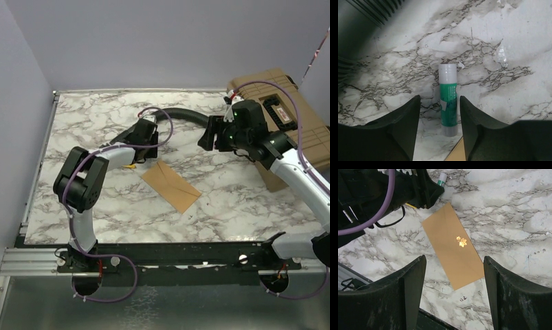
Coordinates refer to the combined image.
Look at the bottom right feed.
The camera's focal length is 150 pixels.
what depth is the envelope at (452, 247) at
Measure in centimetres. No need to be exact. The depth is 41 cm.
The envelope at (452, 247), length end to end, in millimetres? Roughly 219 mm.
